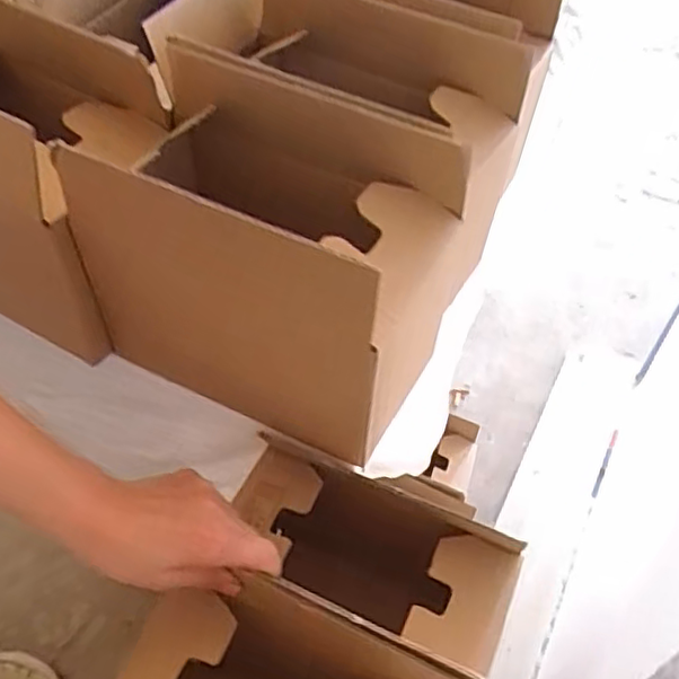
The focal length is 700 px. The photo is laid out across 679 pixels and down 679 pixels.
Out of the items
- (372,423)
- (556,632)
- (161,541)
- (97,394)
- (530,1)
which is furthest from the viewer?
(556,632)

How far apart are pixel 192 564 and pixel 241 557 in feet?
0.10

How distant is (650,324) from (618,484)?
51.4 centimetres

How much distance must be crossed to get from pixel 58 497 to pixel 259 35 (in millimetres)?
417

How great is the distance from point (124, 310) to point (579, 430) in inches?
41.00

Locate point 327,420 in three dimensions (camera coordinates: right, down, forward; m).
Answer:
(-0.009, 0.060, 0.521)

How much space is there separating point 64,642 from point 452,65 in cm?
107.5

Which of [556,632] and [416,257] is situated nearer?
[416,257]

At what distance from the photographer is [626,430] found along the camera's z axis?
1343 millimetres

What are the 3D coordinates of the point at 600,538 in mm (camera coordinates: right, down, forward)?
(446, 340, 1191)

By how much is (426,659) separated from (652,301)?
4.684ft

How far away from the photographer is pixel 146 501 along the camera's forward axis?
17.97 inches

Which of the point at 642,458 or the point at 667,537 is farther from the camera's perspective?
the point at 642,458

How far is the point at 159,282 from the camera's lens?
0.51 meters

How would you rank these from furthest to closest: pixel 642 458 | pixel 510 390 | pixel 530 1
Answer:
pixel 510 390 > pixel 642 458 > pixel 530 1

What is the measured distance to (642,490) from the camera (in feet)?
4.11

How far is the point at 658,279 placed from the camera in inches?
65.81

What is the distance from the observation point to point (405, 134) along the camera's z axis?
0.43 metres

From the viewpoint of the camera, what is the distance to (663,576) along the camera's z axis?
113.1cm

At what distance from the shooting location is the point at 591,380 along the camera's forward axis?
4.732ft

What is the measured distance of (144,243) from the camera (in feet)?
1.60

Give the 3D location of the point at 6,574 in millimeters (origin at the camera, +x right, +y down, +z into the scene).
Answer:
(-579, 409, 1211)

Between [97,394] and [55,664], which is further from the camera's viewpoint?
[55,664]
